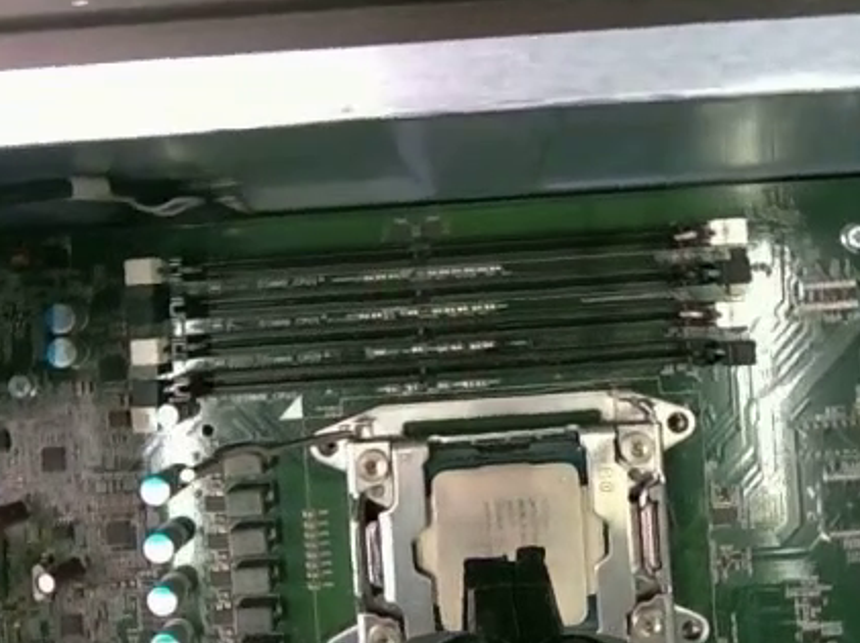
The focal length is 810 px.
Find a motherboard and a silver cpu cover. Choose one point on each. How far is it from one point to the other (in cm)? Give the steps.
Motherboard: pixel (233, 439), depth: about 21.7 cm
Silver cpu cover: pixel (570, 482), depth: about 20.9 cm
Difference in the image plane: about 9.0 cm
Depth difference = 21.7 - 20.9 = 0.8 cm
Distance = sqrt(difference in the image plane^2 + depth difference^2) = sqrt(9.0^2 + 0.8^2) = 9.0 cm
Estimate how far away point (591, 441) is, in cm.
21.0
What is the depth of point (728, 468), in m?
0.217
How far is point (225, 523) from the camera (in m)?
0.216
